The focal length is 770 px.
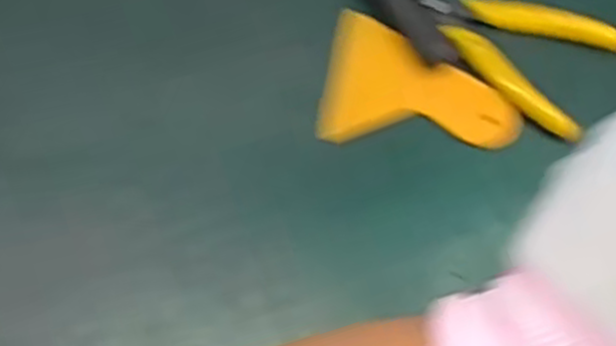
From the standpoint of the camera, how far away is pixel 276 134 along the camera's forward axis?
433 mm

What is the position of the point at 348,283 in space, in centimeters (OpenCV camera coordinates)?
(2.1, 5.7, 39.7)

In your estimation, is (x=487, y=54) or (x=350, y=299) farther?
(x=487, y=54)

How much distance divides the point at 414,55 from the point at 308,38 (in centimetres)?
6.3

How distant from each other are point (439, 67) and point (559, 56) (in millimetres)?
77

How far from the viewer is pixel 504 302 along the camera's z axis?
0.637ft

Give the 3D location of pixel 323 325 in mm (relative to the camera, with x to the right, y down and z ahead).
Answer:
(8, 76, 387)

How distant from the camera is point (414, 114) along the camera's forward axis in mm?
431

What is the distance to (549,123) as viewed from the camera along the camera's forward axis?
16.54 inches

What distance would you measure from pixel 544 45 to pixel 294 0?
151 mm

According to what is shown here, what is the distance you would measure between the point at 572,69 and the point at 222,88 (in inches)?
8.21

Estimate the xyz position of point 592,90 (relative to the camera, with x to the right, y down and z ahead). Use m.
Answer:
(0.171, -0.049, 0.461)

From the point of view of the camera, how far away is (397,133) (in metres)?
0.43

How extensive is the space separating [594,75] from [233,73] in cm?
21.5

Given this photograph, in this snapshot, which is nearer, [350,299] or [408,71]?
[350,299]

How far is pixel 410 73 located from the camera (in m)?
0.44

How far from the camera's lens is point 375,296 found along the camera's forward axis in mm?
391

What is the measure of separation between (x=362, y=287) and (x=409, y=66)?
13.1 cm

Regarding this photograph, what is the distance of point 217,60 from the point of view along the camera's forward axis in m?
0.46

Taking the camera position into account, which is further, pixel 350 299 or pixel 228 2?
pixel 228 2

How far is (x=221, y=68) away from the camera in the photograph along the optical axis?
0.46 m
